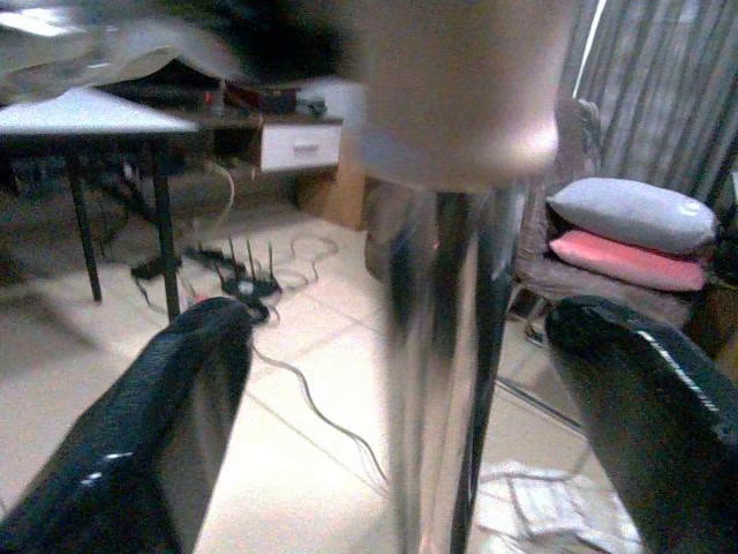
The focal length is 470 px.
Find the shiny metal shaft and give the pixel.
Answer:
[444, 382]

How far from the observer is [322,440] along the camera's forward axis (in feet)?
3.769

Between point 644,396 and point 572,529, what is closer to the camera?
point 644,396

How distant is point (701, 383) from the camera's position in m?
0.065

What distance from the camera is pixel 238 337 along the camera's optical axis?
0.299 feet

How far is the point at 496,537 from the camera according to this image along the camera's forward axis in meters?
0.976

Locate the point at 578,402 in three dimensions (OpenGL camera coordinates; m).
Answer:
(0.041, -0.025, -0.092)

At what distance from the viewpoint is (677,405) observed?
0.066m

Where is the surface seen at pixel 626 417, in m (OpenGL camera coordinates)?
(0.043, -0.024, -0.077)

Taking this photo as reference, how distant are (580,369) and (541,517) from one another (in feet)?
3.351

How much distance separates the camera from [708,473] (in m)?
0.062

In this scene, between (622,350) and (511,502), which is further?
(511,502)

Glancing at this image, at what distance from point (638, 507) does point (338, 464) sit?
110.0cm

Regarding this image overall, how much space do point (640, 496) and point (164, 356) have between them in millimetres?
79

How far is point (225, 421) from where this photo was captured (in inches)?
3.41

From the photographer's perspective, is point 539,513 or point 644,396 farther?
point 539,513

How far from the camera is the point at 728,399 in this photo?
0.063m
